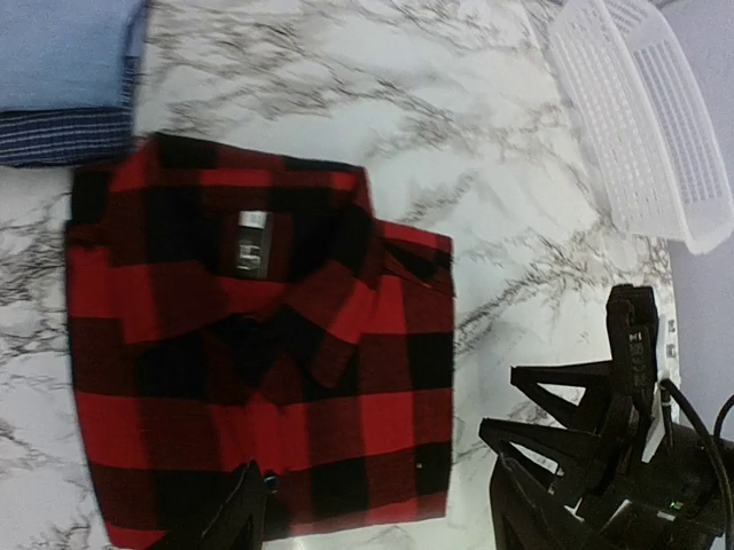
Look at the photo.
Identify the one nearer the gripper fingertips: the plaid cloth at pixel (312, 371) or the light blue shirt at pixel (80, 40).
Answer: The plaid cloth
